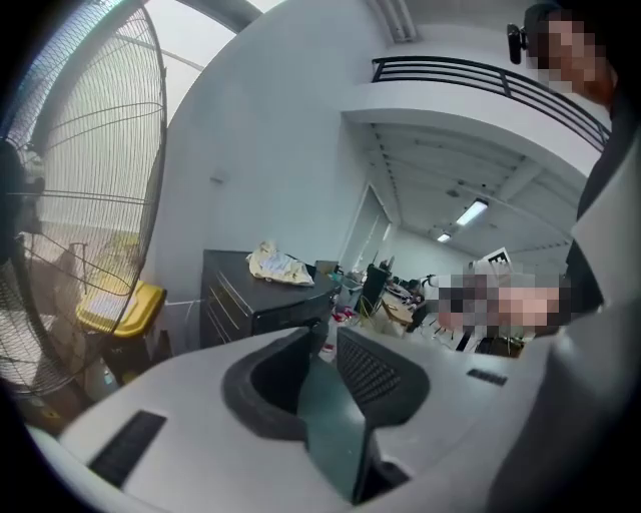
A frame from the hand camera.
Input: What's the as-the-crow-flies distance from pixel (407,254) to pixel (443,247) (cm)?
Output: ~137.5 centimetres
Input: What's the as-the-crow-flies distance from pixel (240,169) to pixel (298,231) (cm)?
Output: ~79.5 centimetres
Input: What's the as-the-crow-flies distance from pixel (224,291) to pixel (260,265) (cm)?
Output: ~20.0 centimetres
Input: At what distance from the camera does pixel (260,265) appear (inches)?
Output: ~25.2 inches
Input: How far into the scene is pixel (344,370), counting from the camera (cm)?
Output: ~9.7 centimetres
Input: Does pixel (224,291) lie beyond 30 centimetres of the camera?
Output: Yes
